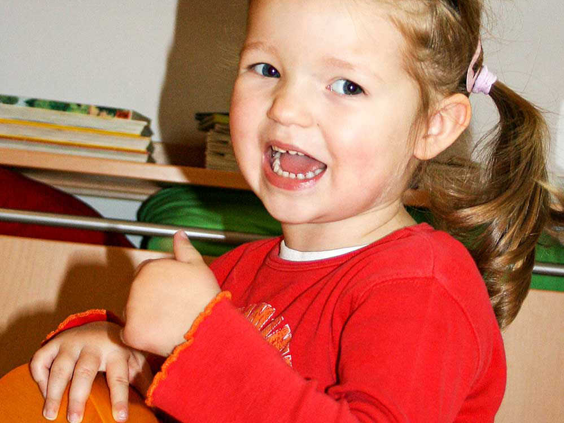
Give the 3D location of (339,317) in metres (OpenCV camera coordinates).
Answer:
(0.04, 0.08, 0.68)

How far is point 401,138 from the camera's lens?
738 millimetres

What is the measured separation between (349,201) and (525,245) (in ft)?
0.85

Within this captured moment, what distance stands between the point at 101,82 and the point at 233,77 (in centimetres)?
24

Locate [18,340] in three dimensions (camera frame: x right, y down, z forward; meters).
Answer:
(-0.35, 0.17, 1.21)

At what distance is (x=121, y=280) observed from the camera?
3.98ft

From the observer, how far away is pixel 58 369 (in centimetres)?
73

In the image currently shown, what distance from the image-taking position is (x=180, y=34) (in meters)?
1.60

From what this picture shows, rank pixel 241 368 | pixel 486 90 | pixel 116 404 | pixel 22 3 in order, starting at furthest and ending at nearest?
pixel 22 3, pixel 486 90, pixel 116 404, pixel 241 368

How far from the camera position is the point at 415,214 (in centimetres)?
121

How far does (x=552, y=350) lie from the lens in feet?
3.89

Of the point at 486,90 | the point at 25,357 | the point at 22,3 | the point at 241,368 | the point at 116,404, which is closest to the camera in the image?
the point at 241,368

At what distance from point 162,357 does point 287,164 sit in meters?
0.24

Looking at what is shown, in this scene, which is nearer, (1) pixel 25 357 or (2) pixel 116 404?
(2) pixel 116 404

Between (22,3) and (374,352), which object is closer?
(374,352)

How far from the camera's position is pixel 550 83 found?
1.58m

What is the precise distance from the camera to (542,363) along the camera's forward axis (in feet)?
3.89

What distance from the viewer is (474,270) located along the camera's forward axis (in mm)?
695

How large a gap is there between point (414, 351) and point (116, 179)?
0.89 metres

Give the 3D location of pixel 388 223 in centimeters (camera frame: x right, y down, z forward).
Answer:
(9, 1, 79)

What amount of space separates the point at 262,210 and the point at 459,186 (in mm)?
409

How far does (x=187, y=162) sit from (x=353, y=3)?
35.2 inches
